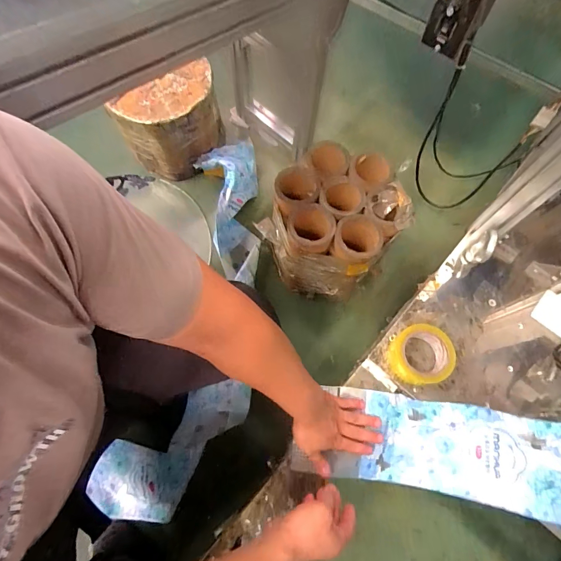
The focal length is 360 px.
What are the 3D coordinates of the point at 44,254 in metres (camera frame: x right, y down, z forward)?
(-0.153, -0.017, 0.232)

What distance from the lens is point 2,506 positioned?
9.79 inches

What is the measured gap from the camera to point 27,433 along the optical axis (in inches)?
9.53

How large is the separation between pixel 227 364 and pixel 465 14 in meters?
0.58

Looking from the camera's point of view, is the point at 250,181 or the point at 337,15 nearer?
the point at 337,15

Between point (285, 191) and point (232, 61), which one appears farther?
point (232, 61)

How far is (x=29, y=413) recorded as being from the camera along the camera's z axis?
0.790ft

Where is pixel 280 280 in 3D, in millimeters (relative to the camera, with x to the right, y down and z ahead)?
(-1, -1, 952)

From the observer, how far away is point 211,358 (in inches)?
17.38

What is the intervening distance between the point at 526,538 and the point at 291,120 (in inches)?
47.27

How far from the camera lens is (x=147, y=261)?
1.027ft

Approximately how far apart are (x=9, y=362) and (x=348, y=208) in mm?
631

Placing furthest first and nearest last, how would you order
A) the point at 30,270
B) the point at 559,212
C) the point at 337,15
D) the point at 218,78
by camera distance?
the point at 559,212, the point at 218,78, the point at 337,15, the point at 30,270

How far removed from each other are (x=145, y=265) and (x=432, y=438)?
0.61 meters

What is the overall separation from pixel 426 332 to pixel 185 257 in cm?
51.4

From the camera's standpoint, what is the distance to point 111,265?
287mm

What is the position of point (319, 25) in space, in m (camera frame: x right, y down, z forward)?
(0.067, -0.443, 0.619)

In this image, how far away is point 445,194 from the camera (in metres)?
1.08

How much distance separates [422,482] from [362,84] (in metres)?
1.20

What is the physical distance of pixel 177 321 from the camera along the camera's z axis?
1.121 ft

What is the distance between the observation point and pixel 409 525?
32.32 inches

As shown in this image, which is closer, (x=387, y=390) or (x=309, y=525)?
(x=309, y=525)

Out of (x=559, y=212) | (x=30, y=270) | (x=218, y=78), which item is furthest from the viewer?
(x=559, y=212)
